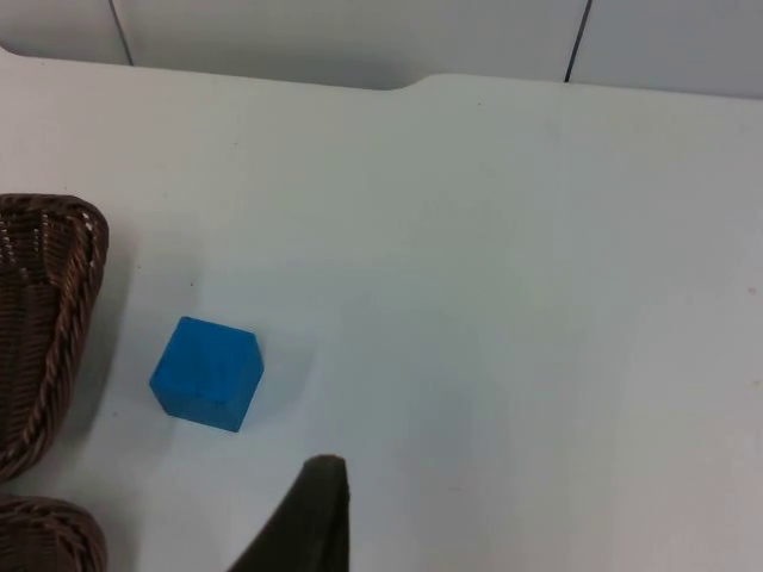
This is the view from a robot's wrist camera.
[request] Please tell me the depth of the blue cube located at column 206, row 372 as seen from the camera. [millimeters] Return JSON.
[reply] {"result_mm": 434}
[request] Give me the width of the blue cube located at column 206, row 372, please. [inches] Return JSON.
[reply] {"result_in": 2.5}
